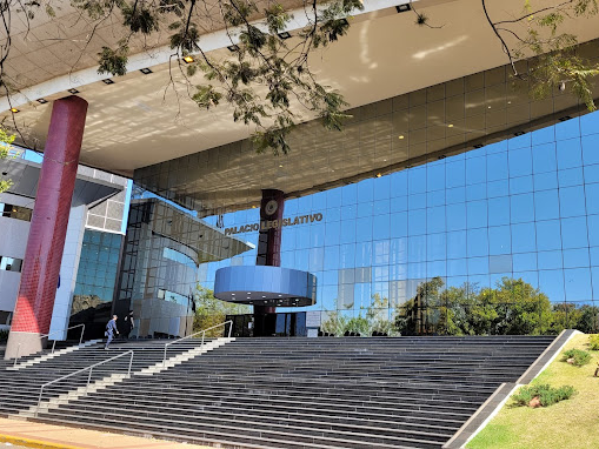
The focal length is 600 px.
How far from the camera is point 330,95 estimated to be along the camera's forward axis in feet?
24.2

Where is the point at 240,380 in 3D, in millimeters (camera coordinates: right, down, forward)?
(-1647, 4360, 16863)

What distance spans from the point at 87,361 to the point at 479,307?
50.7 ft

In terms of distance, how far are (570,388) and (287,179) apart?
21072 mm

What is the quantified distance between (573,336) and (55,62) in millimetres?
23172

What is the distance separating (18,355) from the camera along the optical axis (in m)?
26.5

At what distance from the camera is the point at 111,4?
7.65 meters

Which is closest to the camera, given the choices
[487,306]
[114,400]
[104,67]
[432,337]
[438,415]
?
[104,67]

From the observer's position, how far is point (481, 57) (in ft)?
83.1

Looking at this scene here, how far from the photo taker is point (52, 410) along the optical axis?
54.7 feet

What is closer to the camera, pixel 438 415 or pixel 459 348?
pixel 438 415

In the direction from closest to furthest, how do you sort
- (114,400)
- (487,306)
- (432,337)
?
(114,400)
(432,337)
(487,306)

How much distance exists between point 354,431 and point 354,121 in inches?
788

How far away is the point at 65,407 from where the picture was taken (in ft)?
55.3

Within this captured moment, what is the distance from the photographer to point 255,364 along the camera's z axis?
18.6m

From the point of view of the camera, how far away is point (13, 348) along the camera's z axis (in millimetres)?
26720

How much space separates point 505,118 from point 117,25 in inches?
637

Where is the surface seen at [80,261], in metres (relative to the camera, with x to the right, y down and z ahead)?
(-15.73, 2.66, 43.12)

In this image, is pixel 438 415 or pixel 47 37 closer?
pixel 438 415

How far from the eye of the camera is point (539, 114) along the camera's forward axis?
981 inches

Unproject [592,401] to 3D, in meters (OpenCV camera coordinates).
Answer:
(5.67, 3.43, 11.80)

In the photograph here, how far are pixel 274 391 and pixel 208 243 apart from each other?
1885cm

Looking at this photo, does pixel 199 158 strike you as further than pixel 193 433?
Yes
